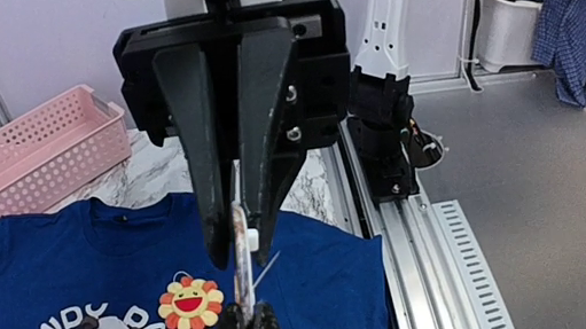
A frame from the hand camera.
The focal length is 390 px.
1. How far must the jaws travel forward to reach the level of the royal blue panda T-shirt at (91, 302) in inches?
8.6 inches
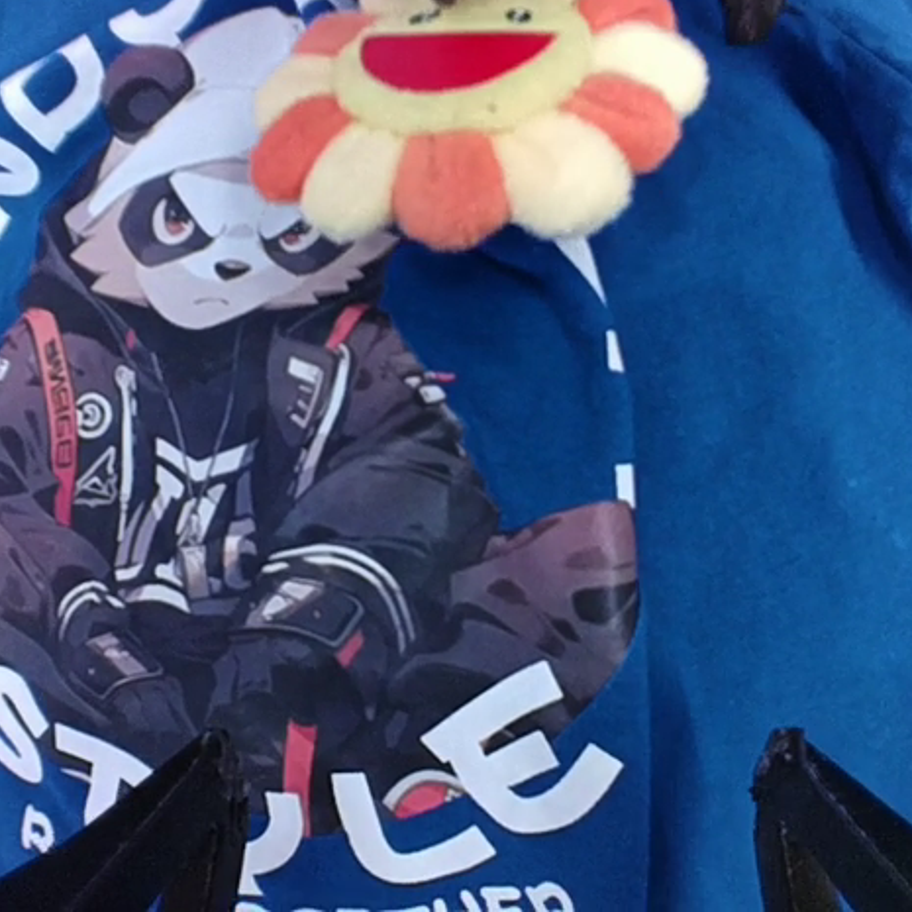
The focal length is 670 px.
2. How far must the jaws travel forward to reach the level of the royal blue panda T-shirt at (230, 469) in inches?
1.9 inches
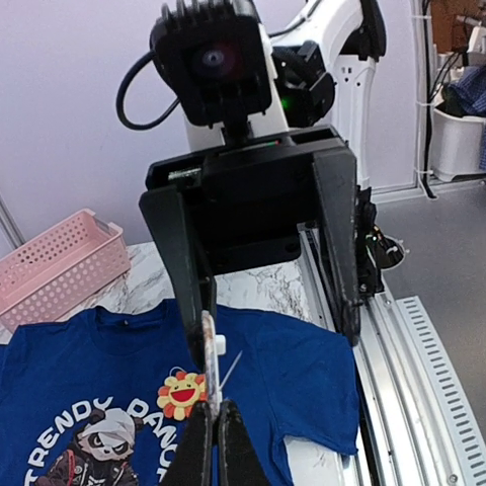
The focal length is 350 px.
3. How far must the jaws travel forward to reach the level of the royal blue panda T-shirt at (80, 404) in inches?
8.6 inches
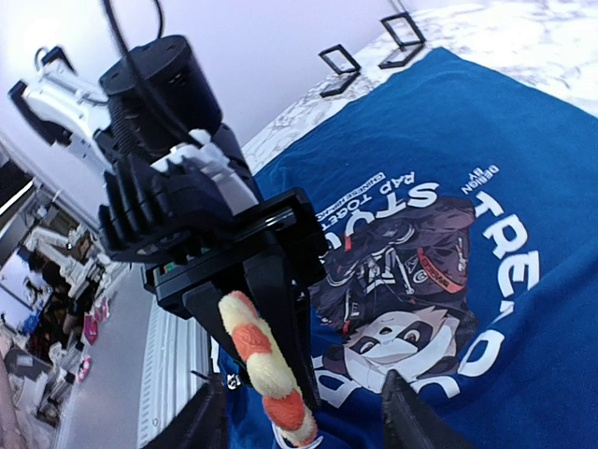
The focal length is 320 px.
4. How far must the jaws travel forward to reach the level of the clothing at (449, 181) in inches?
7.0 inches
